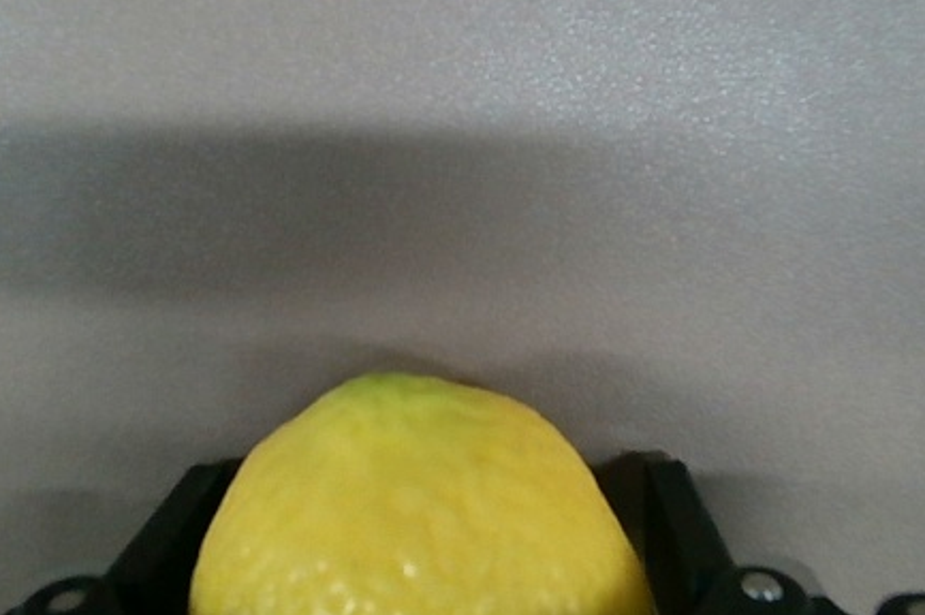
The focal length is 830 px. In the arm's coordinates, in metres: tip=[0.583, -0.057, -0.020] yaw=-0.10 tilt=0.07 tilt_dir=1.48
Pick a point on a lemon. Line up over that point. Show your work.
Lemon: pixel (415, 539)
Spot straight below the gripper: (440, 485)
Gap right in the image ≈ 0.000 m
Gap up in the image ≈ 0.016 m (as if seen from straight overhead; perspective puts the point's pixel below the landing spot)
Image right, in the arm's axes = (cos(yaw), sin(yaw)) = (cos(-0.10), sin(-0.10)) = (0.995, -0.100)
Image up, in the arm's axes = (-sin(yaw), cos(yaw)) = (0.100, 0.995)
Move = gap right · image right + gap up · image up = 0.000 · (0.995, -0.100) + 0.016 · (0.100, 0.995) = (0.002, 0.016) m
New position = tip + move = (0.583, -0.057) + (0.002, 0.016) = (0.585, -0.041) m
Distance to move = √(0.002² + 0.016²) = 0.016 m
Already lined up (within 0.02 m)? 0.016 < 0.02, so yes
